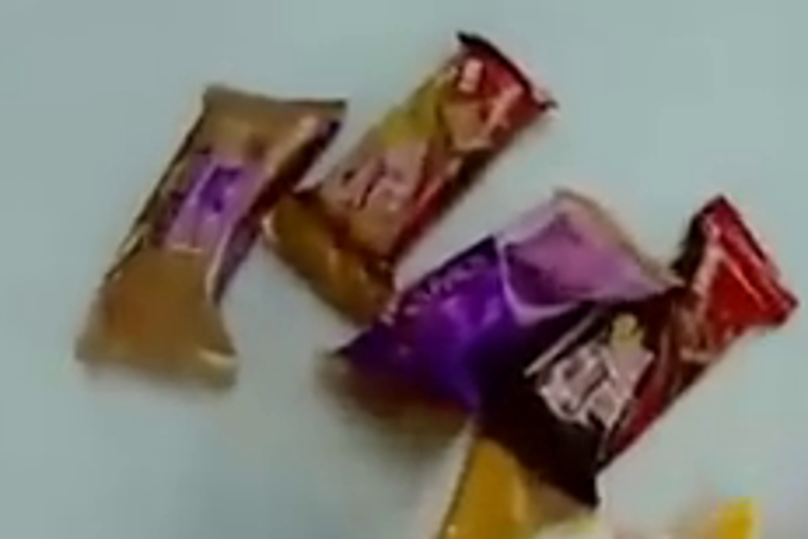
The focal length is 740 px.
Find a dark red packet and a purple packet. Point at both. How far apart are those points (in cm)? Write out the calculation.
Dark red packet: pixel (596, 383), depth ~ 16.0 cm
Purple packet: pixel (564, 257), depth ~ 16.6 cm
Offset across the image ~ 2.9 cm
Depth offset = 16.6 - 16.0 = 0.6 cm
Straight-line distance = sqrt(offset across the image**2 + depth offset**2) = sqrt(2.9**2 + 0.6**2) = 3.0 cm
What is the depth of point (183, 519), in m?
0.163
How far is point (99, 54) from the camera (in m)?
0.205
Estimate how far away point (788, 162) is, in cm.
19.9
